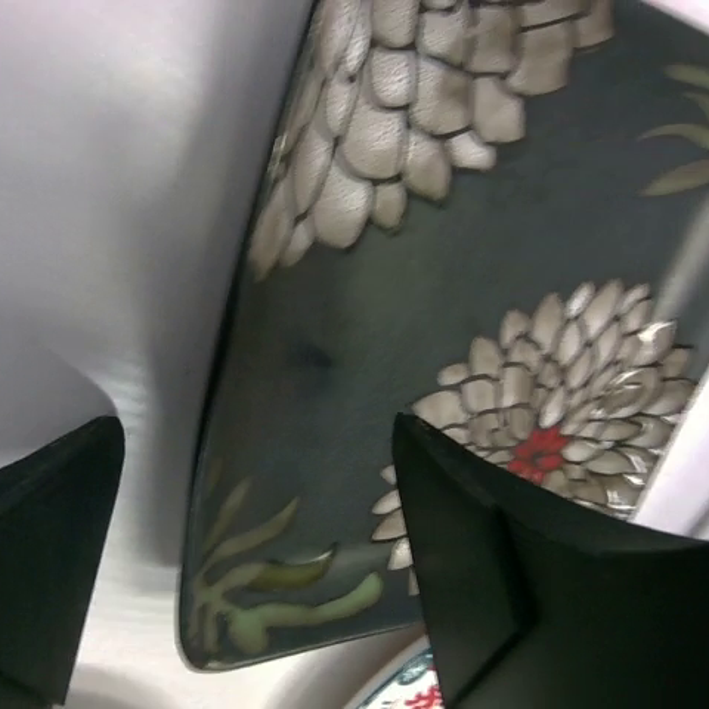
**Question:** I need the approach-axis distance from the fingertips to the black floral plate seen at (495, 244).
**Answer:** Close to 5.0 centimetres.

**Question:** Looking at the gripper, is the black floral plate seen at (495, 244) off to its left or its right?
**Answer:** Right!

